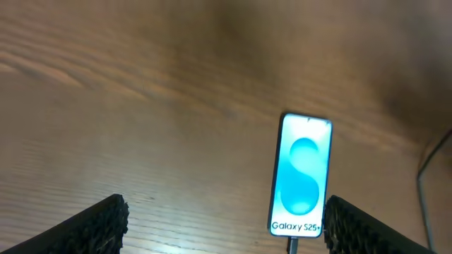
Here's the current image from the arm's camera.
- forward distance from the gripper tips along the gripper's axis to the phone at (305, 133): 19.9 centimeters
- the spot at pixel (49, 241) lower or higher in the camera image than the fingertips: lower
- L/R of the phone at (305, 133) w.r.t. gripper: right
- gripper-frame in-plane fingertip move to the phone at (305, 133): right by 10.3 centimeters and down by 6.9 centimeters
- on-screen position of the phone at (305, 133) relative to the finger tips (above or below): above
